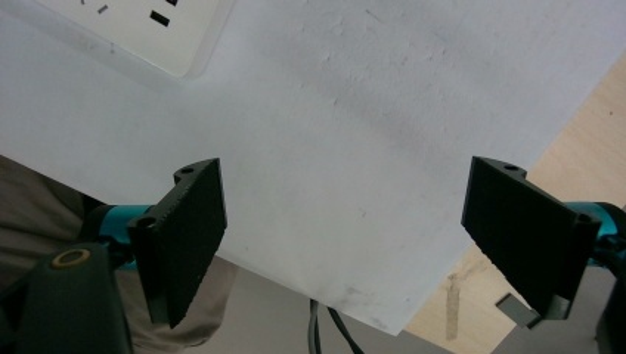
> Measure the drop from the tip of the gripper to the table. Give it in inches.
Approximately 6.0 inches.
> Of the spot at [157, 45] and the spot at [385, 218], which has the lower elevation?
The spot at [385, 218].
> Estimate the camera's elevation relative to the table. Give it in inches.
Approximately 10.1 inches.
